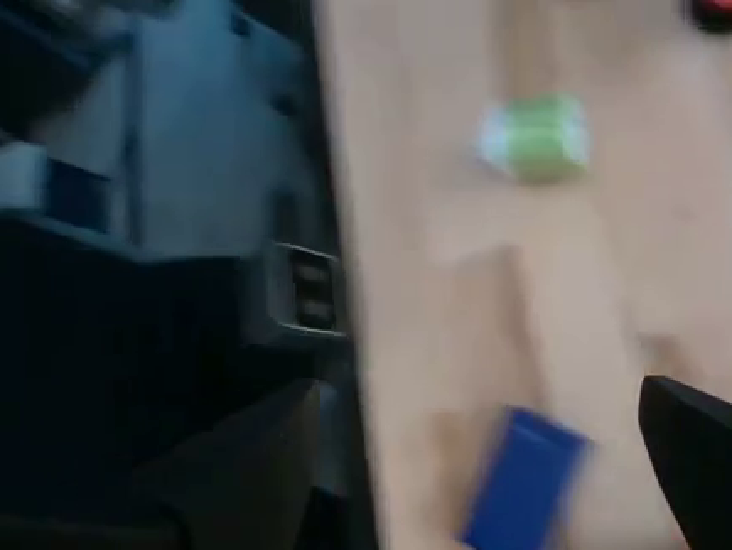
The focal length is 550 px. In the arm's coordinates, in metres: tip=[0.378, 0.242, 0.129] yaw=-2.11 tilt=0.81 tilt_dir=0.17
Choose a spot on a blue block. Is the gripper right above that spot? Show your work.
Blue block: at (538, 454)
Where the gripper would land: (652, 411)
Offset right in the image ≈ -0.044 m
Offset up in the image ≈ -0.017 m
Image right, in the arm's axes = (cos(yaw), sin(yaw)) = (cos(-2.11), sin(-2.11)) = (-0.513, -0.858)
Image up, in the arm's axes = (-sin(yaw), cos(yaw)) = (0.858, -0.513)
Move = offset right · image right + offset up · image up = -0.044 · (-0.513, -0.858) + (-0.017) · (0.858, -0.513) = (0.008, 0.046) m
Target = tip + move = (0.378, 0.242) + (0.008, 0.046) = (0.386, 0.288) m
Distance to move = √(0.008² + 0.046²) = 0.047 m
Lined up (within 0.02 m)? 0.047 ≥ 0.02, so no
